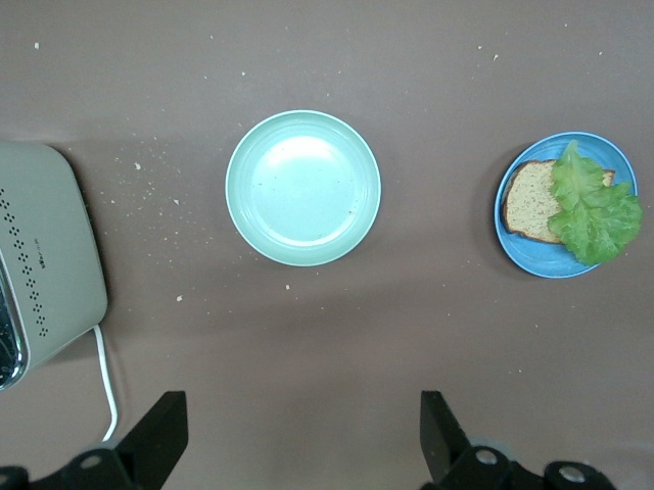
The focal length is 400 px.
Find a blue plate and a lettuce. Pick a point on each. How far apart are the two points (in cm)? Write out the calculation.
Blue plate: at (302, 186), depth ≈ 52.3 cm
Lettuce: at (600, 216), depth ≈ 52.6 cm
Difference across the image ≈ 40.0 cm
Depth difference = 52.6 - 52.3 = 0.3 cm
Total distance = √(difference across the image² + depth difference²) = √(40.0² + 0.3²) = 40.0 cm
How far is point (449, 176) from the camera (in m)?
0.537
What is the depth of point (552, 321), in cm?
58.8
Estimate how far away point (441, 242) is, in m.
0.555
